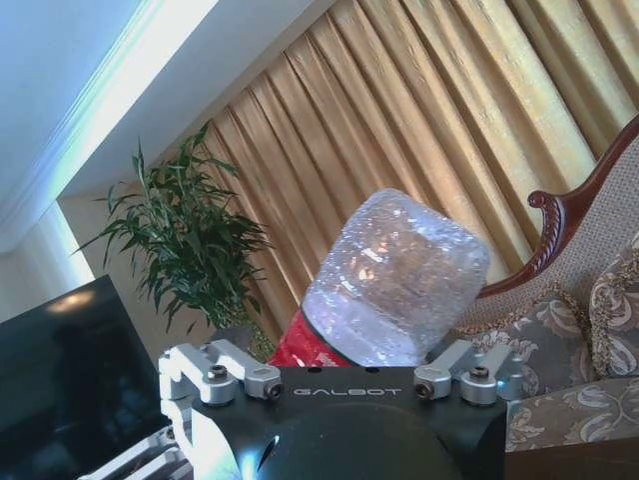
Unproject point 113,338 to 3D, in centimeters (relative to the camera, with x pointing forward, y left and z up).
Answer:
(222.9, 116.5, -55.0)

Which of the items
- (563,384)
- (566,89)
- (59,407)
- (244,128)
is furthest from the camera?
(244,128)

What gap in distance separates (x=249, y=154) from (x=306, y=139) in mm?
454

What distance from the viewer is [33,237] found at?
2739 mm

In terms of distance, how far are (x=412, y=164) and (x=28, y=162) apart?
2352 mm

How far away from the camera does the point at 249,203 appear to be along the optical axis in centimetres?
273.3

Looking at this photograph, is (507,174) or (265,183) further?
(265,183)

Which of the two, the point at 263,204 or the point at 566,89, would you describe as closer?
the point at 566,89

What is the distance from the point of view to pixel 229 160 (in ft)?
9.006

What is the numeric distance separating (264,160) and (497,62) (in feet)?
4.794

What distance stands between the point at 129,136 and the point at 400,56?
1.592 meters

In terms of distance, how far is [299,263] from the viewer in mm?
2644

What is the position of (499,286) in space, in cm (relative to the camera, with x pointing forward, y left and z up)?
(153.5, -72.3, -17.2)

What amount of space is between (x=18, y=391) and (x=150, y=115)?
1.610 meters

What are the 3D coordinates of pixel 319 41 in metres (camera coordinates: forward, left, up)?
(2.254, -0.016, 1.165)

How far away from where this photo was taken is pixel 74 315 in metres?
2.198

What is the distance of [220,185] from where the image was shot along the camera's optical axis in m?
2.793

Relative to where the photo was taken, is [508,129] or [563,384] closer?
[563,384]

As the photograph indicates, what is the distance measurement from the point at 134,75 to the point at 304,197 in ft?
3.784

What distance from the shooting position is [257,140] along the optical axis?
2.599 meters

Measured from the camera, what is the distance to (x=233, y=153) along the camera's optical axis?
271.6 centimetres

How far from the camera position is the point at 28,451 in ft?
6.389

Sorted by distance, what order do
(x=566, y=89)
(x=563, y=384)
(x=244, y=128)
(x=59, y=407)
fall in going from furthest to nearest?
(x=244, y=128), (x=59, y=407), (x=566, y=89), (x=563, y=384)
